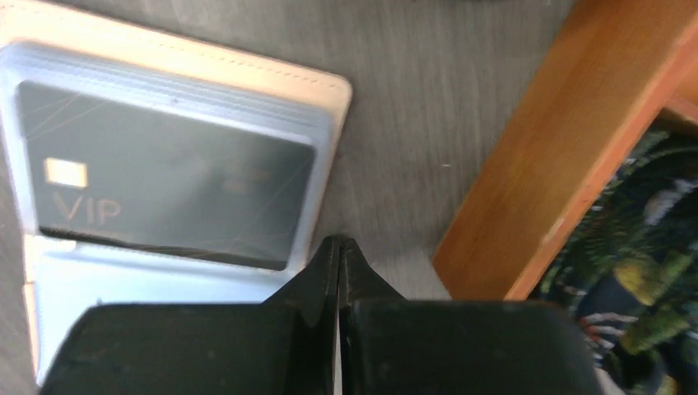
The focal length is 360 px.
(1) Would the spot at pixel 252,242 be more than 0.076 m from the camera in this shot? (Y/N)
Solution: Y
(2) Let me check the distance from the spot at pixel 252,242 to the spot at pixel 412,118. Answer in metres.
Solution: 0.076
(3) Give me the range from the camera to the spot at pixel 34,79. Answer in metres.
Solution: 0.099
